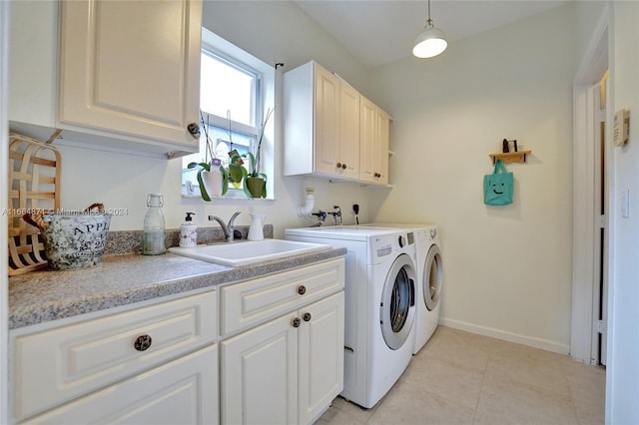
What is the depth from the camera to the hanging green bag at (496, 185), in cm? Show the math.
Edge pixels: (498, 159), (498, 206)
True span parallel to the image plane: about 39.0 cm
Apparent span = 206 - 159 = 47 px
Focal length: about 270 px
Distance = focal length * true span / apparent span = 270 * 39.0 / 47 = 224.0 cm
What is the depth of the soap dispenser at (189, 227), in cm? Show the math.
Edge pixels: (189, 212), (187, 248)
True span parallel to the image plane: about 17.5 cm
Apparent span = sqrt((189 - 187)^2 + (248 - 212)^2) = 36 px
Distance = focal length * true span / apparent span = 270 * 17.5 / 36 = 131.2 cm
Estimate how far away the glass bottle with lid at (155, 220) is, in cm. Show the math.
Edge pixels: (154, 193), (153, 255)
True span parallel to the image plane: about 27.4 cm
Apparent span = sqrt((154 - 153)^2 + (255 - 193)^2) = 62 px
Distance = focal length * true span / apparent span = 270 * 27.4 / 62 = 119.3 cm
